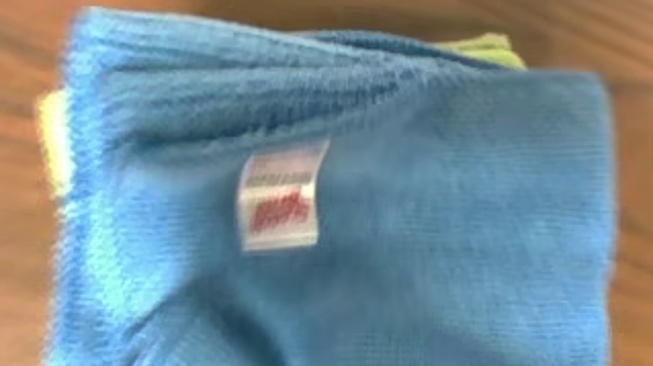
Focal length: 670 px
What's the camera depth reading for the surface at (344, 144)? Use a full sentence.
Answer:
The surface at (344, 144) is at a depth of 7.2 in.
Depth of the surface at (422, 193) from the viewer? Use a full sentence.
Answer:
From the viewpoint of this photo, the surface at (422, 193) is 7.1 in away.
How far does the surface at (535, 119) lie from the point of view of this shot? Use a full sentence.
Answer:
The camera is separated from the surface at (535, 119) by 7.3 in.
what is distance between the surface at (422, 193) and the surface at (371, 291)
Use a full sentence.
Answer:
In the real scene, the surface at (422, 193) and the surface at (371, 291) are separated by 1.2 in, point to point.
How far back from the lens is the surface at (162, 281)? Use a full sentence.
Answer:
Looking through the camera, the surface at (162, 281) is about 6.9 in away.
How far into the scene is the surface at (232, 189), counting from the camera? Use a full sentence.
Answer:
The image puts the surface at (232, 189) at a depth of 7.0 in.
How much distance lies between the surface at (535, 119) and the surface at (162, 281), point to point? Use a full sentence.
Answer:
A straight line from the surface at (535, 119) to the surface at (162, 281) would be 4.3 in long.
